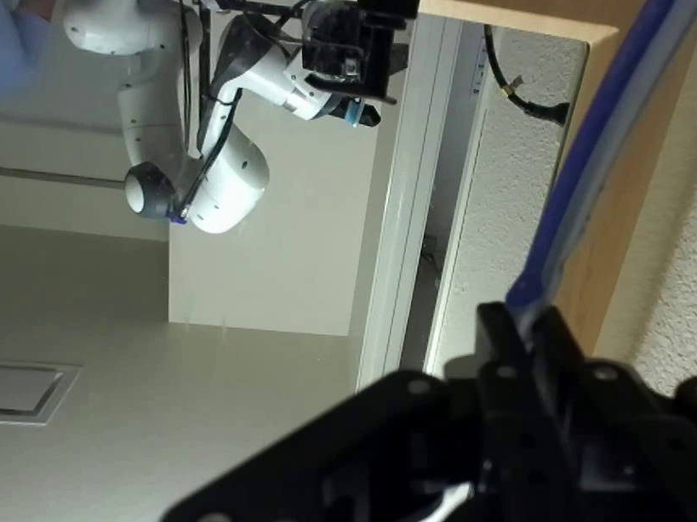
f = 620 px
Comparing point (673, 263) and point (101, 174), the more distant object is point (101, 174).
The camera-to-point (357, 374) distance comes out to 2.45m.
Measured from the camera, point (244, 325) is 3.09m away.
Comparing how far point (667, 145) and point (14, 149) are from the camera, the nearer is point (667, 145).
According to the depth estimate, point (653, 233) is 0.44m from the camera.
